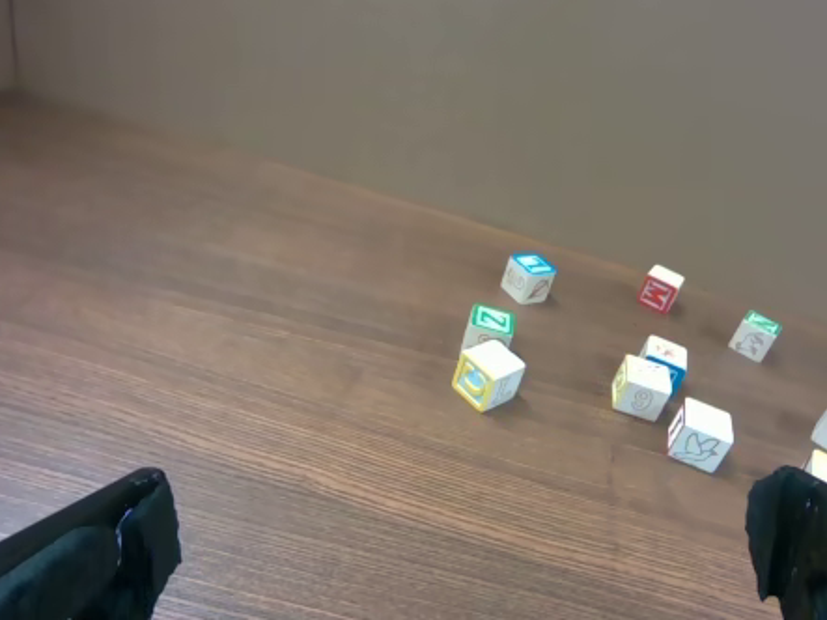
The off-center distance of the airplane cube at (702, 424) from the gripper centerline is 14.2 cm to the right.
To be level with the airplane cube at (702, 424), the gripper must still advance 22.9 cm.
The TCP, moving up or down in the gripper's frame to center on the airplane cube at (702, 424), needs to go 17.1 cm down.
